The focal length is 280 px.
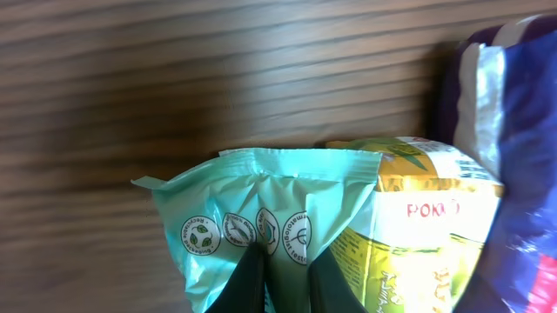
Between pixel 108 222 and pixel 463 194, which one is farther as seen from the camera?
pixel 108 222

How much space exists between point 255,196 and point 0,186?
92 millimetres

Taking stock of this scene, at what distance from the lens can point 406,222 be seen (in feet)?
0.276

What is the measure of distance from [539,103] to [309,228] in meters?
0.078

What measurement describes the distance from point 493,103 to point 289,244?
82mm

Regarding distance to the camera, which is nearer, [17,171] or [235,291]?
[235,291]

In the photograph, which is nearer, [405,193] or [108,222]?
[405,193]

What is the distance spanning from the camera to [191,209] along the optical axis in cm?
9.8

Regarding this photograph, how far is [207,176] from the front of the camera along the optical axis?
100 mm

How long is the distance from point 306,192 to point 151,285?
0.085 m

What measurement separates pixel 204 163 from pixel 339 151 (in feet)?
0.160

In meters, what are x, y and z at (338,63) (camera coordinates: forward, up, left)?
(0.110, 0.037, -0.023)

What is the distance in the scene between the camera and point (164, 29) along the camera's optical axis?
0.315ft

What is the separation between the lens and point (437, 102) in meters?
0.121

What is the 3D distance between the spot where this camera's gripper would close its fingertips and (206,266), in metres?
0.024

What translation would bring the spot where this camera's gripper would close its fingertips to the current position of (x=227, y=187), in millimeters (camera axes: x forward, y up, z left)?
(0, 24, 17)

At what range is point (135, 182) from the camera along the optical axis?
106 mm

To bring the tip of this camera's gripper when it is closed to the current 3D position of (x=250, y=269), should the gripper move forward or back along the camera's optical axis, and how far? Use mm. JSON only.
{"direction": "back", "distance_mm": 26}

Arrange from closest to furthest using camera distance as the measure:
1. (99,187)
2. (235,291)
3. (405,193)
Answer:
1. (235,291)
2. (405,193)
3. (99,187)

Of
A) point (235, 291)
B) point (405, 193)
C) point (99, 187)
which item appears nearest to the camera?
point (235, 291)

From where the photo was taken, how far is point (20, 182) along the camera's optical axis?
100mm

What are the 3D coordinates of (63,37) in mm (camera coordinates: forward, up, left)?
(91, 39, 70)

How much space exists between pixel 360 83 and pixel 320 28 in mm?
27

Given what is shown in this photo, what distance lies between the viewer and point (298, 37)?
104mm

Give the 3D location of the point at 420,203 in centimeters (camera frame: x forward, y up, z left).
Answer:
(8.4, -1.4, -4.2)

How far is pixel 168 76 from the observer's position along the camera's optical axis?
10.0 centimetres

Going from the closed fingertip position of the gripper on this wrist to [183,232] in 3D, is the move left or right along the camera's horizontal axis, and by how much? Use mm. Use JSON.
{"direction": "left", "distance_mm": 33}
